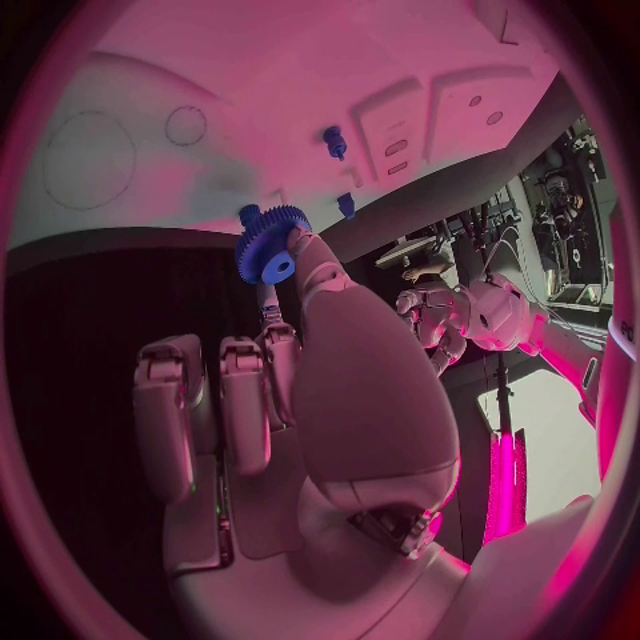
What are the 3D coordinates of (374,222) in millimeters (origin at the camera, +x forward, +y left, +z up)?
(348, -124, 166)

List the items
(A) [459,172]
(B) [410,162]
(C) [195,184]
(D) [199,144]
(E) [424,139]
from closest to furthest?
(D) [199,144] → (C) [195,184] → (E) [424,139] → (B) [410,162] → (A) [459,172]

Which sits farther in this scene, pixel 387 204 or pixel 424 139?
pixel 387 204

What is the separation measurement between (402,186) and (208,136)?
0.829ft

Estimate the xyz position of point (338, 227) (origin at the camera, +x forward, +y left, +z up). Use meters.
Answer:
(0.310, -0.041, 0.135)

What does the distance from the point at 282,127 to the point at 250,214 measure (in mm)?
79

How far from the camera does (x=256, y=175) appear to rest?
12.5 centimetres

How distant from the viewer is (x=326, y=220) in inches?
10.29

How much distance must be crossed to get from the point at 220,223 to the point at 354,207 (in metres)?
0.159

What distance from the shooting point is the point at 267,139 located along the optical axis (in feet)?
0.319

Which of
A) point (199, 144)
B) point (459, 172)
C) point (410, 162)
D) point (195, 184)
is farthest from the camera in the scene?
point (459, 172)

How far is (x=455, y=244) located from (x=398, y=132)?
4.964ft

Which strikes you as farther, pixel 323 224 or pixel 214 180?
pixel 323 224

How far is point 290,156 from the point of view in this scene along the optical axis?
12.1 centimetres

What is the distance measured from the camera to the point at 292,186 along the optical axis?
0.515 ft

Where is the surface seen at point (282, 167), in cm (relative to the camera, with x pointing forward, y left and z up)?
(12.9, 2.8, 10.2)

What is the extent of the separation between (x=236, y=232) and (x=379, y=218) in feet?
0.916

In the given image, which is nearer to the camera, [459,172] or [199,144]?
[199,144]

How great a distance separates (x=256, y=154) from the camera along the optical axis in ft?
0.345

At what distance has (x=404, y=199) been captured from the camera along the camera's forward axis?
273 millimetres

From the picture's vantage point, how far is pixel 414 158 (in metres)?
0.151

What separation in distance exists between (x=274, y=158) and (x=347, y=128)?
0.197ft

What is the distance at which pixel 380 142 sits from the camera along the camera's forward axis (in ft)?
0.396
